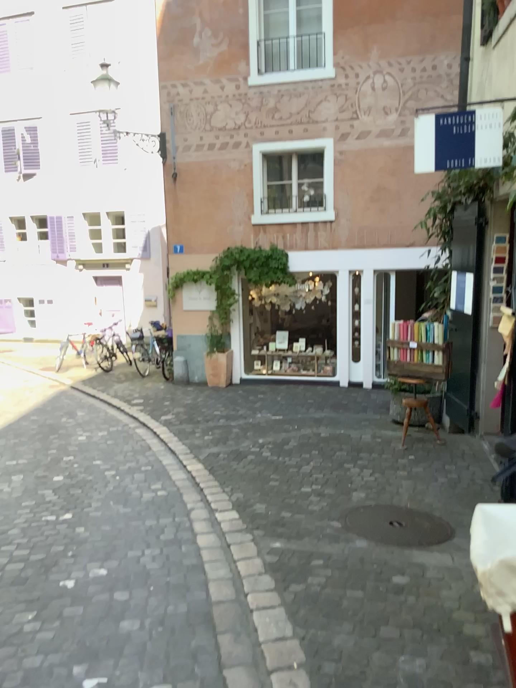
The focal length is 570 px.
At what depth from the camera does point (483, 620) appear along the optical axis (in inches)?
98.4

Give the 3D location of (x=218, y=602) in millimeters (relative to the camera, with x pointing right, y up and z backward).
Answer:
(-199, -1250, -2744)

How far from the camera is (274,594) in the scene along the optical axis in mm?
2762

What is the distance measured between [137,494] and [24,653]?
2071 mm

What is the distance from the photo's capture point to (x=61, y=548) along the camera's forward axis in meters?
3.47

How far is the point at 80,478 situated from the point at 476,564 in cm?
412

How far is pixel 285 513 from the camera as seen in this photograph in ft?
12.9

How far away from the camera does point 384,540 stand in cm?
343

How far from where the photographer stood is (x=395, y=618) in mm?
2514

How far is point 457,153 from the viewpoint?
4.12 meters

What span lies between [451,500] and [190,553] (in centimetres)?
224

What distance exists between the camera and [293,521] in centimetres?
376

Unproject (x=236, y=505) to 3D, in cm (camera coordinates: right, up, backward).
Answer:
(-16, -118, -414)

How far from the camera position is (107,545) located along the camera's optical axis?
11.5ft

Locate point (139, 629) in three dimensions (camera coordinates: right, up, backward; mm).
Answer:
(-529, -1272, -2531)
